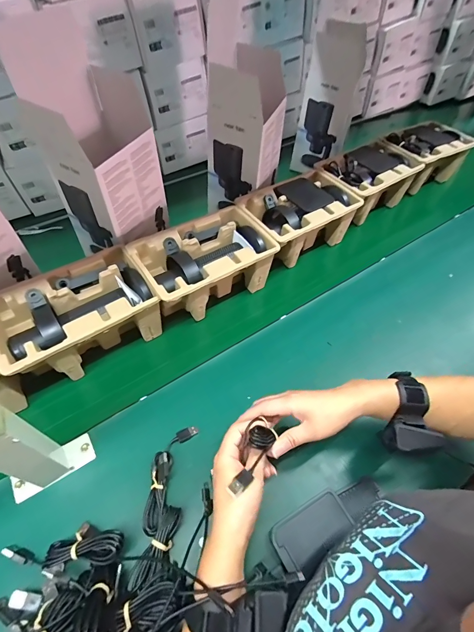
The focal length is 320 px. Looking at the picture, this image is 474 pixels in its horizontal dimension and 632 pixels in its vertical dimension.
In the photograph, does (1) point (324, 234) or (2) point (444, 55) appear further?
(2) point (444, 55)

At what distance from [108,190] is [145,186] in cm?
9.3

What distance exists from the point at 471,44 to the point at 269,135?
118.8cm

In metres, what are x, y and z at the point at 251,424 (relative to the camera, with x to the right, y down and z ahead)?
(0.017, 0.128, 0.380)

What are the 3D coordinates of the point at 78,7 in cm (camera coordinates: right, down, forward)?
(-27.2, -52.8, 54.7)

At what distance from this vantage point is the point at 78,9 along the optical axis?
1.803ft

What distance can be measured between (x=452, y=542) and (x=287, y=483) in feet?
0.679

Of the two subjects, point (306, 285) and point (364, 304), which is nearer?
point (364, 304)

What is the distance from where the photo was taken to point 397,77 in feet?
3.713

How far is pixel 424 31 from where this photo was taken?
3.543ft

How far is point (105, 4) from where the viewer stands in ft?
1.858

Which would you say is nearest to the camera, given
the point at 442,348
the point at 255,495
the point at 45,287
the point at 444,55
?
the point at 255,495

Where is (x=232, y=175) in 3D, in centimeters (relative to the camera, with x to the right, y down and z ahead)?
(-0.9, -29.1, 66.1)

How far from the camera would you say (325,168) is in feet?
2.342

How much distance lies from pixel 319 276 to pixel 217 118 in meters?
0.375

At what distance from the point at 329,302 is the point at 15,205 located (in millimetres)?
689

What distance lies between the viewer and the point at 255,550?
14.53 inches

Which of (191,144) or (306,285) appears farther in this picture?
(191,144)

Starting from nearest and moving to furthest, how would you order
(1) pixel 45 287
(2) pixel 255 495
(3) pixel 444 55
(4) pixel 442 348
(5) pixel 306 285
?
(2) pixel 255 495, (1) pixel 45 287, (4) pixel 442 348, (5) pixel 306 285, (3) pixel 444 55

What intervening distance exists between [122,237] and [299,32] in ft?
2.459

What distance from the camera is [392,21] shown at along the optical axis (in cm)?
98.5

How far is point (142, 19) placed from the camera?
0.604 meters

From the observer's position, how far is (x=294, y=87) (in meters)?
0.919
